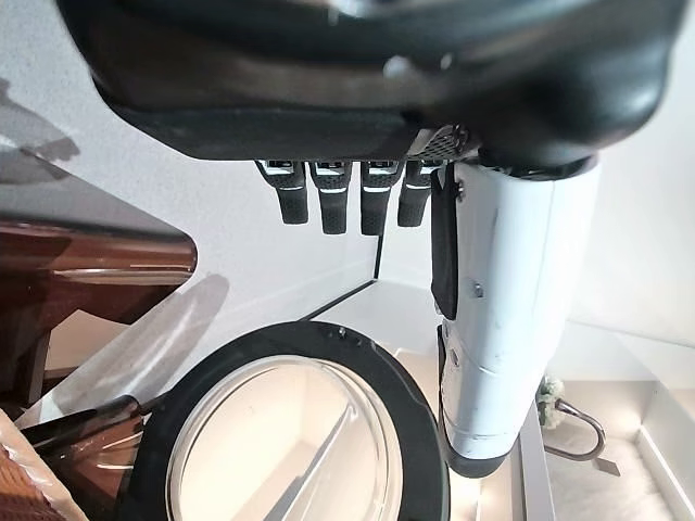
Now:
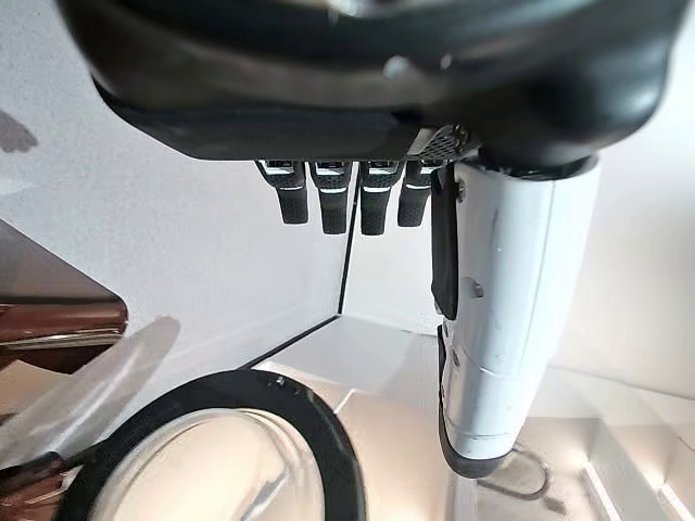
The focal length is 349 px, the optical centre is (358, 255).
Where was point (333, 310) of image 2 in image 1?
[370, 275]
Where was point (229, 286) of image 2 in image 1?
[273, 245]
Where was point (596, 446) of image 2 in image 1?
[652, 409]
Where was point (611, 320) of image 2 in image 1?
[674, 278]
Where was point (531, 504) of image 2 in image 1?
[582, 464]
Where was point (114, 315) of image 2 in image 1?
[185, 252]
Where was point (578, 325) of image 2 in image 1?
[636, 284]
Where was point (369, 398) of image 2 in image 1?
[417, 357]
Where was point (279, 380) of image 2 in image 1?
[341, 330]
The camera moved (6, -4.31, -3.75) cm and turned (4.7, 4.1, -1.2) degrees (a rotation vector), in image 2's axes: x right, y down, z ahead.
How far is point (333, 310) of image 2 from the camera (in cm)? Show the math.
Match in image 1: (370, 275)
Lens distortion: small
Corrected for the turn = (370, 275) rotated by (-4.7, -4.1, 1.2) degrees = (344, 304)
Parallax in x = 344 - 333 = 11 px
Pixels from centre = 344 - 358 = -14 px
Depth = (focal length * move right - pixels from centre * move ahead) / parallax = (349 * 6 - (-14) * (-3.75)) / 11 = (2094 - 52.5) / 11 = 2041.5 / 11 = 185.6 cm
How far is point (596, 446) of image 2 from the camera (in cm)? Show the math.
Match in image 1: (652, 409)
Lens distortion: small
Corrected for the turn = (652, 409) rotated by (-4.7, -4.1, 1.2) degrees = (619, 441)
Parallax in x = 619 - 596 = 23 px
Pixels from centre = 619 - 358 = 261 px
Depth = (focal length * move right - pixels from centre * move ahead) / parallax = (349 * 6 - 261 * (-3.75)) / 23 = (2094 - (-978.75)) / 23 = 3072.75 / 23 = 133.6 cm
